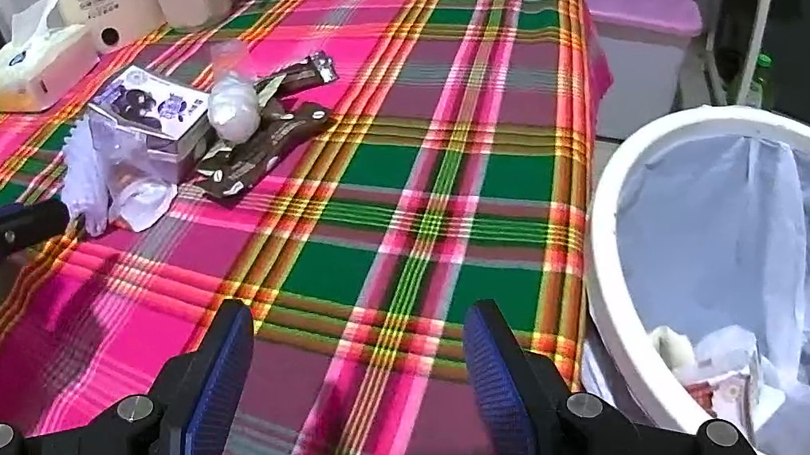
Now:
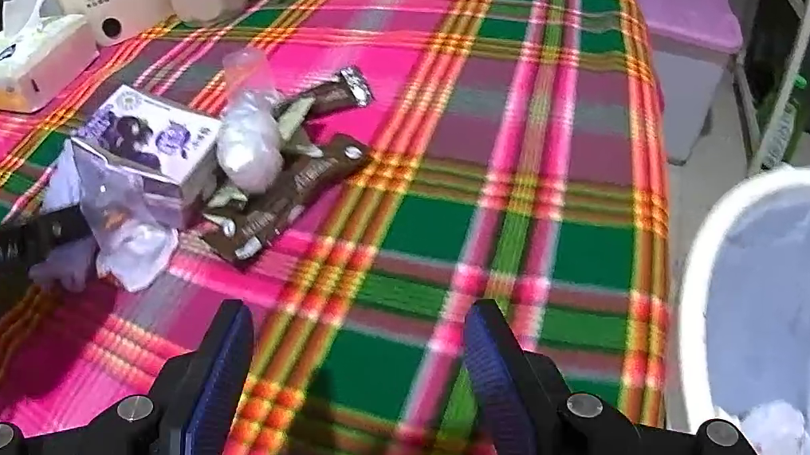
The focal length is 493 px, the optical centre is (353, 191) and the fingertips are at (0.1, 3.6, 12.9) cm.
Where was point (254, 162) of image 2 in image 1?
[237, 118]
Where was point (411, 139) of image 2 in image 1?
[367, 104]
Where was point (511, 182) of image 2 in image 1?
[450, 129]
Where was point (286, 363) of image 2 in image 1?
[263, 270]
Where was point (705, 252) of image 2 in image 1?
[619, 171]
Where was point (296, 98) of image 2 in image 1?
[272, 77]
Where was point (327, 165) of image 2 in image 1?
[297, 124]
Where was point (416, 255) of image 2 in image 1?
[369, 185]
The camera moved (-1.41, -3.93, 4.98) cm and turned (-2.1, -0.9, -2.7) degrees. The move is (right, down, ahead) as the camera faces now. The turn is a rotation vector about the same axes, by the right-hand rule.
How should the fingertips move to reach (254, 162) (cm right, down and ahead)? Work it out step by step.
Same point in image 1: (237, 118)
Lens distortion: small
Without the rotation = (237, 118) rotated by (2.1, 0.9, 2.7) degrees = (248, 94)
Parallax in y = 94 - 162 = -68 px
Pixels from centre = 94 - 191 = -97 px
Depth = (focal length × move down - pixels from centre × move ahead) / parallax = (493 × (-3.93) - (-97) × 4.98) / (-68) = (-1937.49 - (-483.06)) / (-68) = -1454.43 / (-68) = 21.4 cm
Right of the camera = (x - centre x) × depth / focal length = (254 - 353) × 21.4 / 493 = -4.3 cm
Down from the camera = (y - centre y) × depth / focal length = (162 - 191) × 21.4 / 493 = -1.3 cm
From the fingertips = (right, down, depth) - fingertips = (-4.3, -1.3, 21.4) - (0.1, 3.6, 12.9) = (-4.4, -4.9, 8.5) cm
Between the fingers? no
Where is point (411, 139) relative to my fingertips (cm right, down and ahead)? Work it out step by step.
Same point in image 1: (367, 104)
Lens distortion: small
Without the rotation = (367, 104) rotated by (2.1, 0.9, 2.7) degrees = (379, 86)
Parallax in y = 86 - 139 = -53 px
Pixels from centre = 86 - 191 = -105 px
Depth = (focal length × move down - pixels from centre × move ahead) / parallax = (493 × (-3.93) - (-105) × 4.98) / (-53) = (-1937.49 - (-522.9)) / (-53) = -1414.59 / (-53) = 26.7 cm
Right of the camera = (x - centre x) × depth / focal length = (411 - 353) × 26.7 / 493 = 3.1 cm
Down from the camera = (y - centre y) × depth / focal length = (139 - 191) × 26.7 / 493 = -2.8 cm
From the fingertips = (right, down, depth) - fingertips = (3.1, -2.8, 26.7) - (0.1, 3.6, 12.9) = (3.0, -6.4, 13.8) cm
Between the fingers? no
